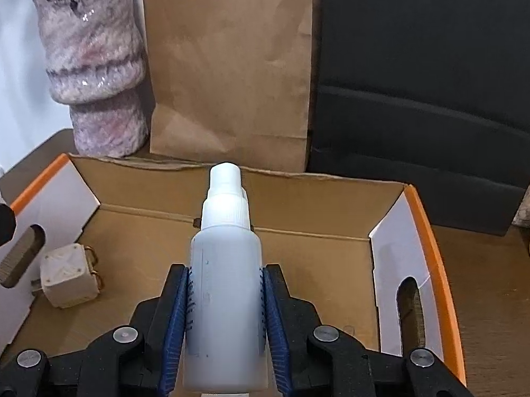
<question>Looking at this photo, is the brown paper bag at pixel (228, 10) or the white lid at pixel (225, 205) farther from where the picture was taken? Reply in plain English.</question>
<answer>Measured from the camera, the farther of the brown paper bag at pixel (228, 10) and the white lid at pixel (225, 205) is the brown paper bag.</answer>
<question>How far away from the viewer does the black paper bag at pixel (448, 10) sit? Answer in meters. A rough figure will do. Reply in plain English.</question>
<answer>The camera is separated from the black paper bag at pixel (448, 10) by 0.19 meters.</answer>
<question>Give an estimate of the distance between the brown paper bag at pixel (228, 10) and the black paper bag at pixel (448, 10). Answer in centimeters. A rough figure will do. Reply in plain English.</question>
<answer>In the real scene, the brown paper bag at pixel (228, 10) and the black paper bag at pixel (448, 10) are separated by 21 centimeters, point to point.</answer>
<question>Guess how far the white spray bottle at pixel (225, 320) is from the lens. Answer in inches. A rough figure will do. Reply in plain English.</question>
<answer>The z-distance from the camera to the white spray bottle at pixel (225, 320) is 4 inches.</answer>
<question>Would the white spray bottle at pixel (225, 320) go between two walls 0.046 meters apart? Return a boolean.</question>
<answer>True</answer>
